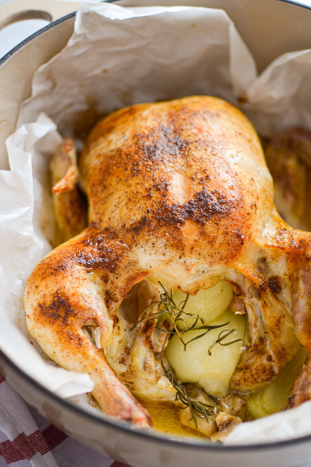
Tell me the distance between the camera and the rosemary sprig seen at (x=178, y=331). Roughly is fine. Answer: 42 cm
